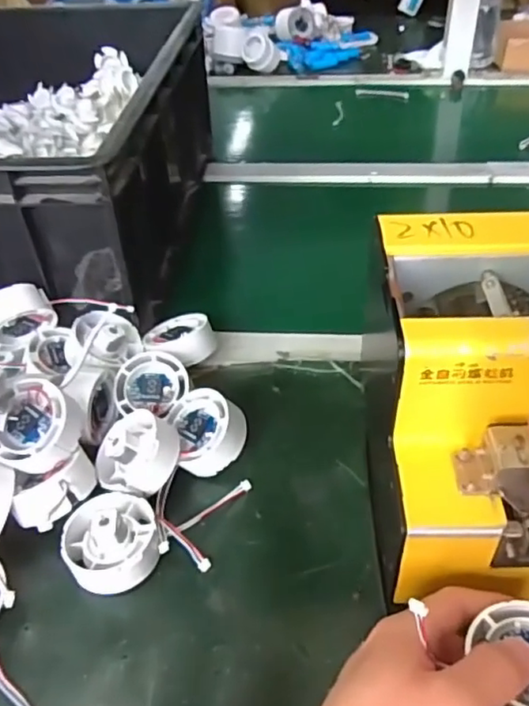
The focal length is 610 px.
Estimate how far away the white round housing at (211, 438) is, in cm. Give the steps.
Endpoints: (206, 387), (206, 477)
True size ≈ 6.2 cm
Size in pixels = 477 − 387 = 90 px
Depth = focal length × true size ÷ size in pixels = 610 × 6.2 ÷ 90 = 42.0 cm
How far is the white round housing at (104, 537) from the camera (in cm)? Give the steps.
Endpoints: (110, 492), (110, 595)
True size ≈ 6.1 cm
Size in pixels = 595 − 492 = 103 px
Depth = focal length × true size ÷ size in pixels = 610 × 6.1 ÷ 103 = 36.1 cm
